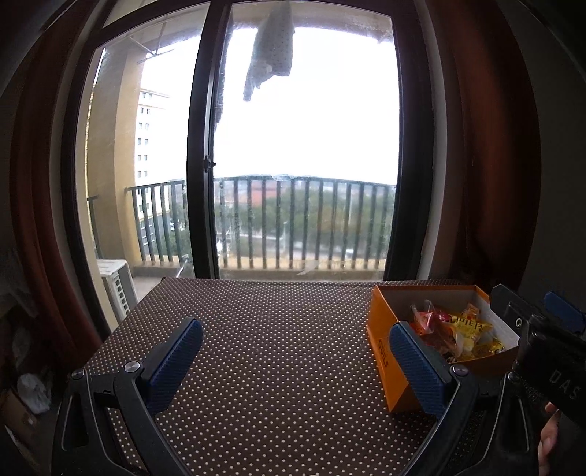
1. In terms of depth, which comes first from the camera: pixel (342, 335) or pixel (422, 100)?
pixel (342, 335)
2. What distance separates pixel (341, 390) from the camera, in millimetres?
315
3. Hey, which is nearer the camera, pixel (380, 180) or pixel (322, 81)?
pixel (322, 81)
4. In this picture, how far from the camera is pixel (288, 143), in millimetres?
709
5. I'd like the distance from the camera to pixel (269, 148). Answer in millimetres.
710
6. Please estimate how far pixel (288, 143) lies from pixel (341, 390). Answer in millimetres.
719
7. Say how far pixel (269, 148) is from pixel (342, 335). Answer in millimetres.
617
